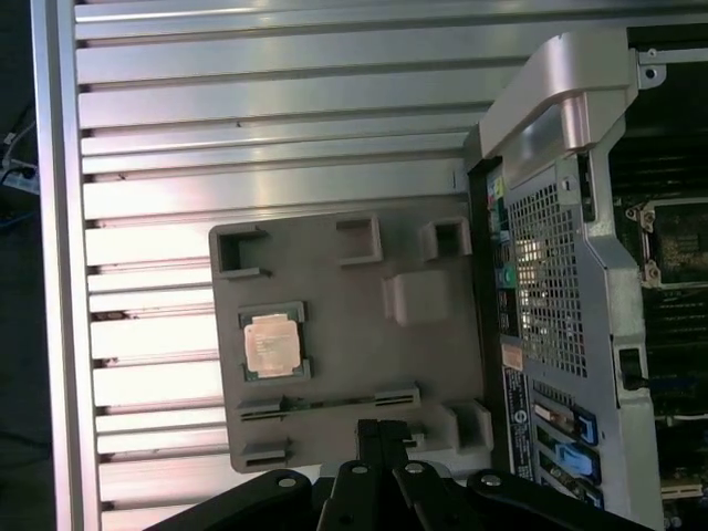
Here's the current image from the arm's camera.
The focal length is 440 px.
Question: What's the camera depth reading for the cpu at (273,342)? Roughly is fine.
Answer: 35 centimetres

Question: How far away does the holder at (333,300) sit from the point where this was shot? Roughly is fine.
Answer: 37 centimetres

Question: From the camera, how far is the socket at (675,237)? Roughly is fine.
Answer: 36 centimetres

Question: How do the spot at (534,89) and the computer case at (542,267) compare, which is closer to the camera?
Answer: the spot at (534,89)

Question: Is the spot at (262,439) more than 57 centimetres from where the picture was taken? (Y/N)
Answer: N

Question: How much more distant than the spot at (621,413) is the spot at (450,183)? Roughly is fine.
Answer: 17 centimetres

Question: From this vantage point, how far off is the spot at (502,324)? Roughly is fine.
Answer: 35 centimetres

